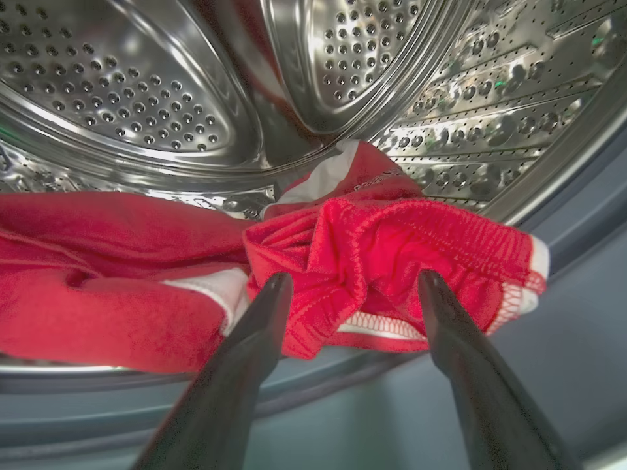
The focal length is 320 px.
Input: Find the steel drum. Give the pixel, then the depth in cm. If it isn't there, say 'NOT_FOUND'.
Output: [132, 98], 33.6 centimeters
